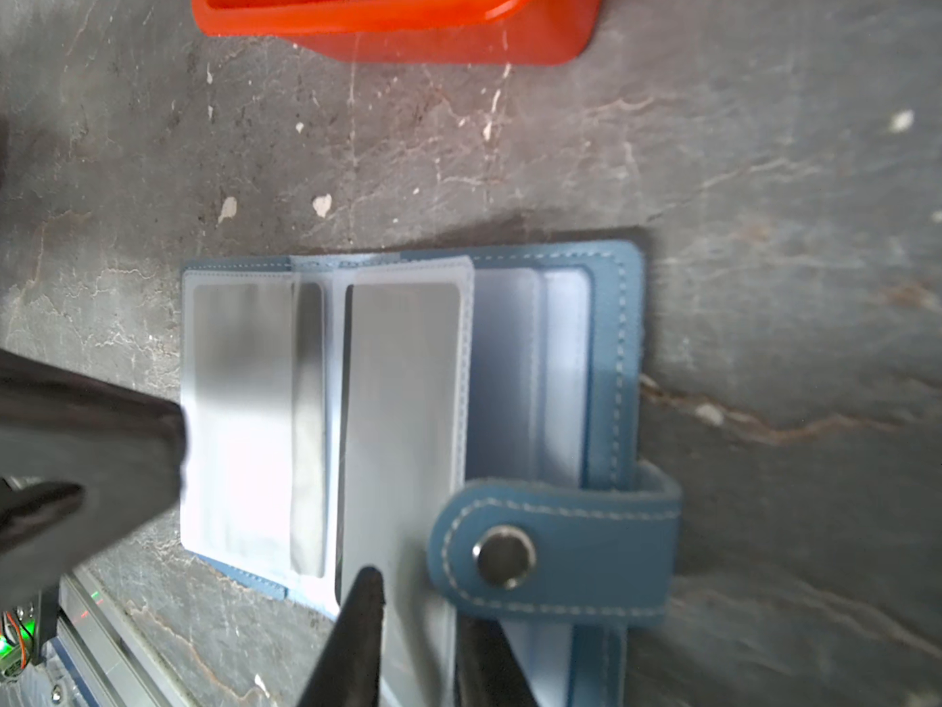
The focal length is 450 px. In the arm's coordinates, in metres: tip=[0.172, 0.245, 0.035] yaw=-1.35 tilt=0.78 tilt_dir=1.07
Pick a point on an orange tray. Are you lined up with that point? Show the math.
Orange tray: at (514, 12)
Spot straight below the gripper: (472, 544)
Gap right in the image ~ 0.031 m
Gap up in the image ~ 0.093 m
Image right, in the arm's axes = (cos(yaw), sin(yaw)) = (cos(-1.35), sin(-1.35)) = (0.219, -0.976)
Image up, in the arm's axes = (-sin(yaw), cos(yaw)) = (0.976, 0.219)
Move = gap right * image right + gap up * image up = 0.031 * (0.219, -0.976) + 0.093 * (0.976, 0.219) = (0.098, -0.010) m
Target = tip + move = (0.172, 0.245) + (0.098, -0.010) = (0.270, 0.235) m
Distance to move = sqrt(0.098**2 + (-0.010)**2) = 0.099 m
Lined up (within 0.02 m)? 0.099 >= 0.02, so no
